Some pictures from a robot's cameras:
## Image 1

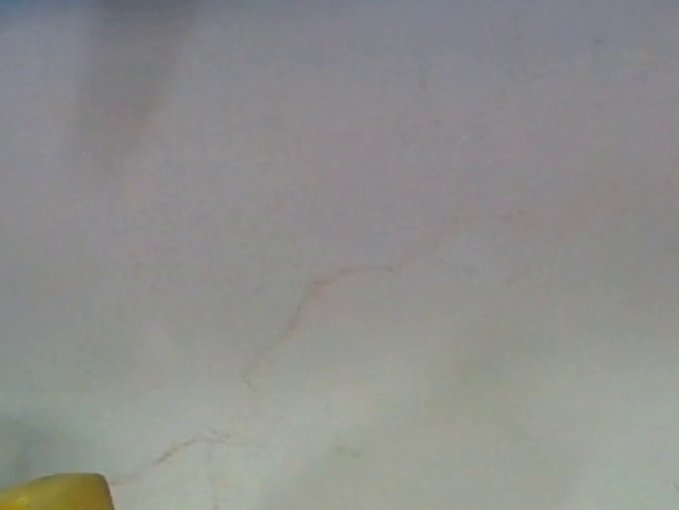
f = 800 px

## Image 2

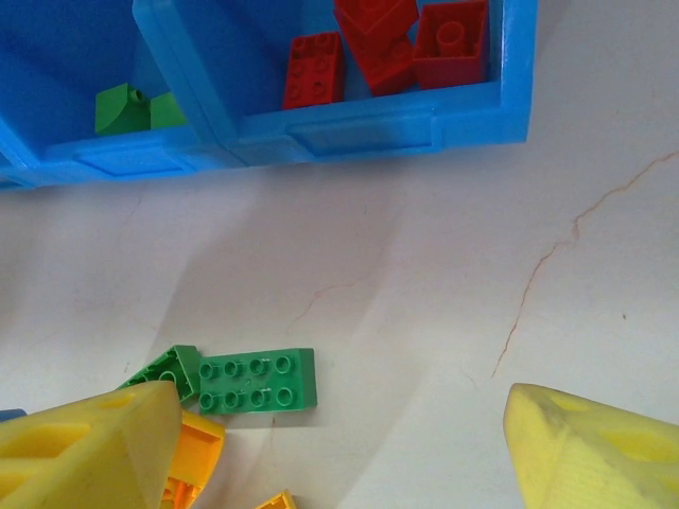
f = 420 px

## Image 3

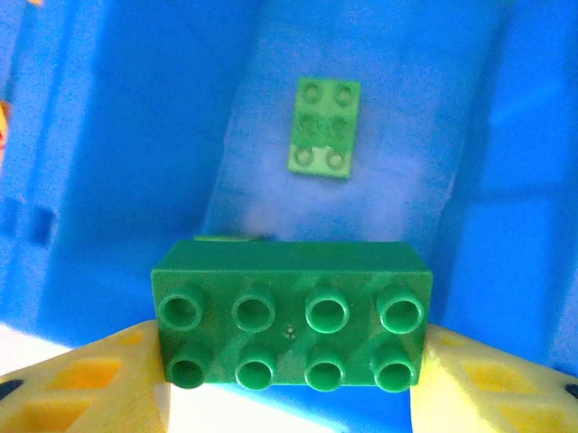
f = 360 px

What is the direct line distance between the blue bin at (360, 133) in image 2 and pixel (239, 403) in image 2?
Just about 15.5 centimeters.
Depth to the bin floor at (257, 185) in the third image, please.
The bin floor at (257, 185) in the third image sits about 20.2 centimeters away.
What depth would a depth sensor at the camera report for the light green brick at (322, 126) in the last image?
The camera is 18.3 centimeters from the light green brick at (322, 126) in the last image.
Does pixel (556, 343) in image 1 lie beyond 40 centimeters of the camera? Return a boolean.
false
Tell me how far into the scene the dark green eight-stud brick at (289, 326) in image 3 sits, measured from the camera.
8.1 centimeters.
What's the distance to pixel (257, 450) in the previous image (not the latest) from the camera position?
Estimated at 23.6 centimeters.
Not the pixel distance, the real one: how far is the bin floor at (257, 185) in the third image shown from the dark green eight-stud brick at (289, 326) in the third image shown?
Somewhere around 12.9 centimeters.
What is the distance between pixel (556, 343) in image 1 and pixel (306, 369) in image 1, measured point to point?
About 6.1 centimeters, straight-line.
